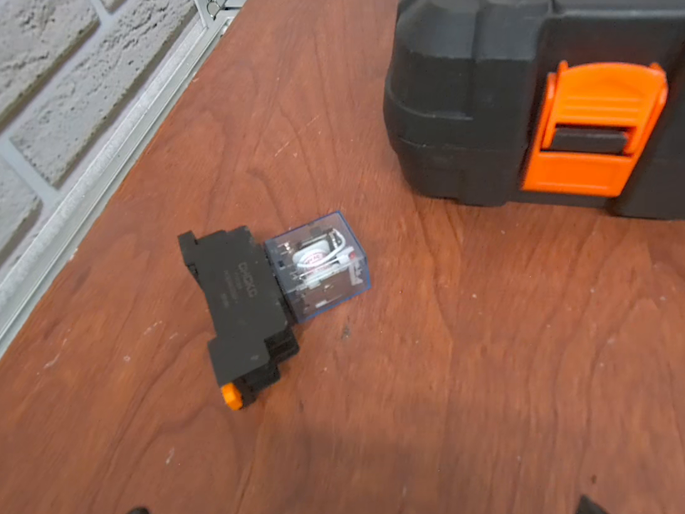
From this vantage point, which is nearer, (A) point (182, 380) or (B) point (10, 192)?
(A) point (182, 380)

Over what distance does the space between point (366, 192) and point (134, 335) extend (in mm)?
123

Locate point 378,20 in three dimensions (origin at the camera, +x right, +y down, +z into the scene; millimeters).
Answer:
(27, -158, 310)

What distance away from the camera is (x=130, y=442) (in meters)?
0.161

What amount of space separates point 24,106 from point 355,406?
10.57 inches

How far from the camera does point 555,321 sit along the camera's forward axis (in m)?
0.157

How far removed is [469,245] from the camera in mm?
184

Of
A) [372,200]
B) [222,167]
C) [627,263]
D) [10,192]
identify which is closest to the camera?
[627,263]

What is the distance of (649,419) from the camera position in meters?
0.133

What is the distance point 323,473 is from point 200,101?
236 millimetres

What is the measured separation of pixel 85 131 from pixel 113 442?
0.762 feet

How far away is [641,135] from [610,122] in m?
0.012

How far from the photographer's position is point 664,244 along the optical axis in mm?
168

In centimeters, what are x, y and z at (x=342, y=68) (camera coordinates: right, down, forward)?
(0.1, -11.5, 28.4)

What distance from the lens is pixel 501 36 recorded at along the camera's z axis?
136 millimetres

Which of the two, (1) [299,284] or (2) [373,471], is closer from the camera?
(2) [373,471]

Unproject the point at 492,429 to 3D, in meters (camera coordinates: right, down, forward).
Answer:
(0.052, 0.055, 0.139)

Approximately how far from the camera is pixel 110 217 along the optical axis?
0.235m

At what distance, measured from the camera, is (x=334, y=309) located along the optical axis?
0.581 feet

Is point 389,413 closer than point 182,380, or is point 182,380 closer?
point 389,413

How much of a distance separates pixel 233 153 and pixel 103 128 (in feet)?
0.466

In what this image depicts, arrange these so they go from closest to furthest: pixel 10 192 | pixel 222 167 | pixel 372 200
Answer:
pixel 372 200
pixel 222 167
pixel 10 192

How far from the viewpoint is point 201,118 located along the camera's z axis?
27.7 cm
